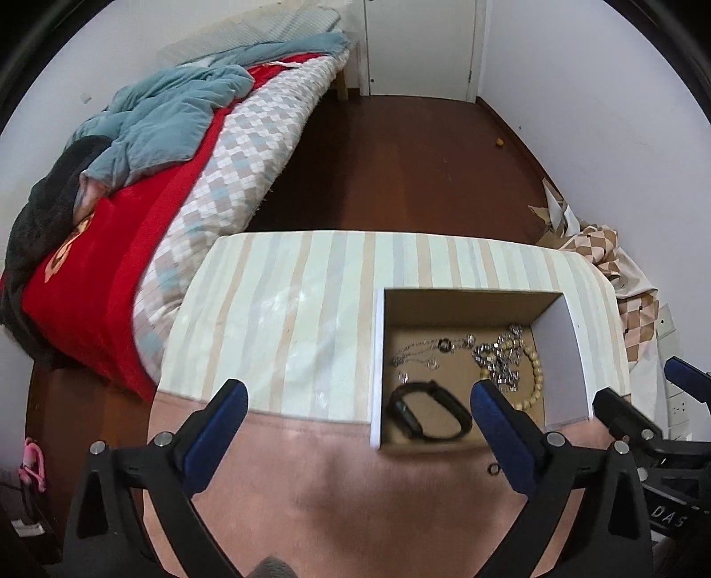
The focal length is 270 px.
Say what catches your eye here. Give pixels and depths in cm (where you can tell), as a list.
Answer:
- bed [222,178]: 39.9 cm
- black band [427,414]

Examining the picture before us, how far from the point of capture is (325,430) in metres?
0.222

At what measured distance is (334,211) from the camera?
988 mm

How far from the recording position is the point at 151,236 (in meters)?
0.295

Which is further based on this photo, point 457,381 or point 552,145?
point 552,145

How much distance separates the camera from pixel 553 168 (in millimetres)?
932

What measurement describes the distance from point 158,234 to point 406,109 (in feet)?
5.935

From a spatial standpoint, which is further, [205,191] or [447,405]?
[205,191]

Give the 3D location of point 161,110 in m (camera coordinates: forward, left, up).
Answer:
(0.397, 0.467, 0.456)

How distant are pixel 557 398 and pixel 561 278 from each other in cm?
16.9

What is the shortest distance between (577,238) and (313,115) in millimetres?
1697

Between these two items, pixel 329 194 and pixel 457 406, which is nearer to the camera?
pixel 457 406

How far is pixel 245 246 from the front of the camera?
0.333 metres

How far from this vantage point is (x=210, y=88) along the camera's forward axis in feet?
1.504

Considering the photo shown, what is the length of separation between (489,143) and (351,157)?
2.738ft

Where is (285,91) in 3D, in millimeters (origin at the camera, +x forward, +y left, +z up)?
(626, 218, 639)

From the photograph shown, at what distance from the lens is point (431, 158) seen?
1.158 meters

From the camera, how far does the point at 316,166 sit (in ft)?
3.801
